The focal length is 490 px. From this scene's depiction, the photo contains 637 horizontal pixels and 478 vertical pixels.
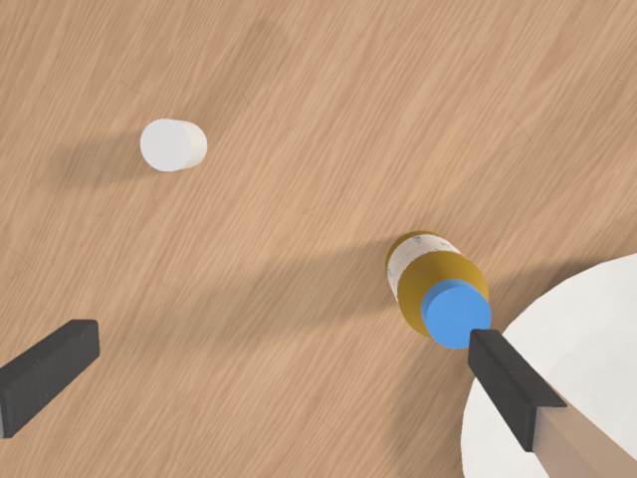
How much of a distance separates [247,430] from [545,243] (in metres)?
0.242

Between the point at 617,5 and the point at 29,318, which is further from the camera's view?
the point at 29,318

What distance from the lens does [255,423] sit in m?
0.351

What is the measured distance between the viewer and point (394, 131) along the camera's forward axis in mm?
309

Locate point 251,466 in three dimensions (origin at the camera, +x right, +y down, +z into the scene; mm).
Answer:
(-49, 165, 358)

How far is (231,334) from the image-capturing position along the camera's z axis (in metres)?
0.338

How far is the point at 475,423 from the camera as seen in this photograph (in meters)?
0.324

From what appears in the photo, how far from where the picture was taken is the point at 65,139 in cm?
31.4

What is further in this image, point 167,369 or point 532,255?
point 167,369

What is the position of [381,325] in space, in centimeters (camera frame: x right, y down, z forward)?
(4.3, 5.8, 33.4)

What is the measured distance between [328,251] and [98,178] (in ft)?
0.514

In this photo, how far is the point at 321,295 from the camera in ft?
1.085

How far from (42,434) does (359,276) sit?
0.843 feet

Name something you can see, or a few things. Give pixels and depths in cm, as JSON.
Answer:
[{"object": "cylinder", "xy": [172, 144], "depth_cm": 27.8}, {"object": "bottle", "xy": [437, 288], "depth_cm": 23.3}]

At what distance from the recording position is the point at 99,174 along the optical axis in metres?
0.318

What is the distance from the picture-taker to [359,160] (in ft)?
1.025

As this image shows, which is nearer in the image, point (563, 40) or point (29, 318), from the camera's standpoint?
point (563, 40)

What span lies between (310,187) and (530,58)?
0.509 feet
